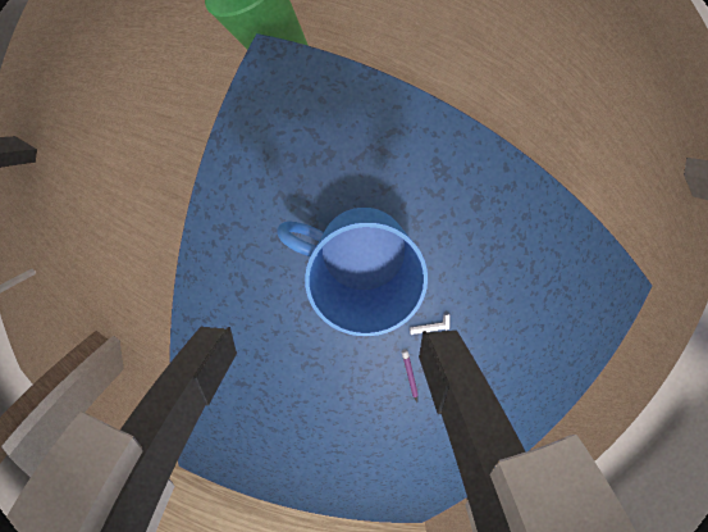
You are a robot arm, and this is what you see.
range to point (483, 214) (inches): 10.4
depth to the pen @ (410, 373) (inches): 12.8
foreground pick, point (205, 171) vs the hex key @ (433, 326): point (205, 171)
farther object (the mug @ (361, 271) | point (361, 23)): point (361, 23)
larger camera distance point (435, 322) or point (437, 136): point (435, 322)
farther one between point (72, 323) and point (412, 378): point (72, 323)
